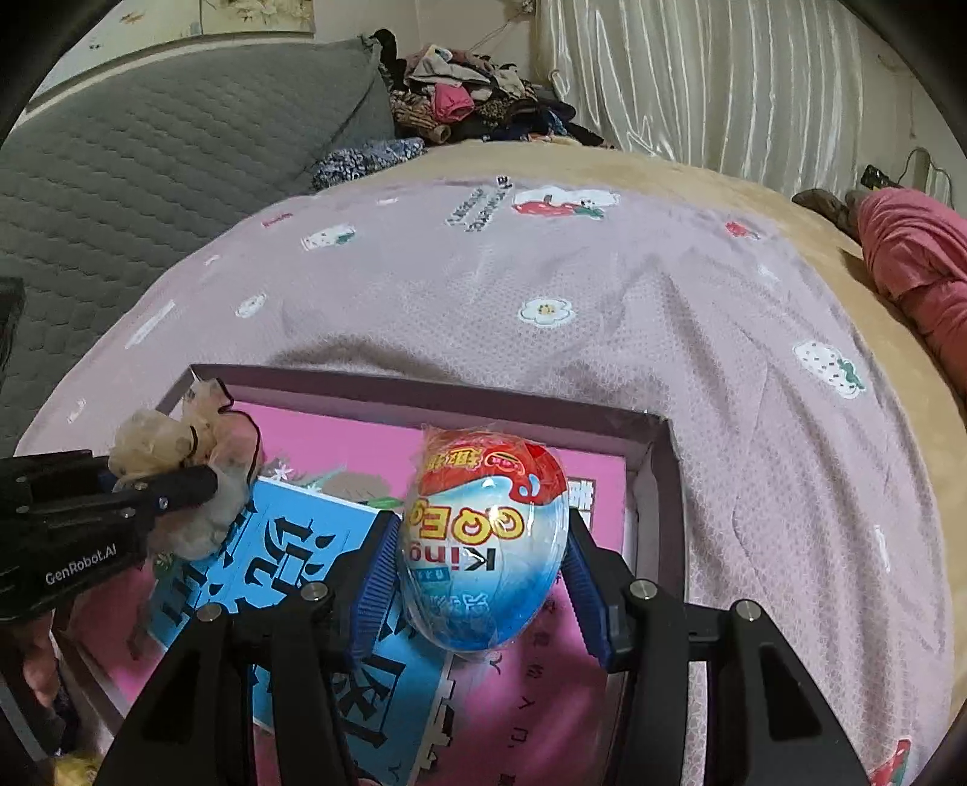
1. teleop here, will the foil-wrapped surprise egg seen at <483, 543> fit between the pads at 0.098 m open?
yep
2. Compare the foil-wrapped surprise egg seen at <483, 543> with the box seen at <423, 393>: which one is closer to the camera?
The foil-wrapped surprise egg is closer to the camera.
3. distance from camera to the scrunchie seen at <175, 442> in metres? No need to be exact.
Looks like 0.13 m.
